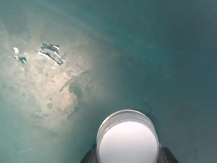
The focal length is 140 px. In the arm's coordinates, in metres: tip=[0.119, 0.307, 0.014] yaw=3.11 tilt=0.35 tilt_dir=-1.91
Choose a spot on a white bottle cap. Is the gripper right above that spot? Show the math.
White bottle cap: at (128, 149)
Where the gripper would land: (125, 158)
Gap right in the picture: about 0.001 m
Gap up in the picture: about 0.012 m
Picture right, in the arm's axes = (cos(yaw), sin(yaw)) = (cos(3.11), sin(3.11)) = (-1.000, 0.032)
Picture up, in the arm's axes = (-sin(yaw), cos(yaw)) = (-0.032, -1.000)
Move = gap right * picture right + gap up * picture up = 0.001 * (-1.000, 0.032) + 0.012 * (-0.032, -1.000) = (-0.001, -0.012) m
New position = tip + move = (0.119, 0.307) + (-0.001, -0.012) = (0.118, 0.295) m
Distance to move = sqrt((-0.001)^2 + (-0.012)^2) = 0.012 m
Lined up (within 0.02 m)? 0.012 < 0.02, so yes
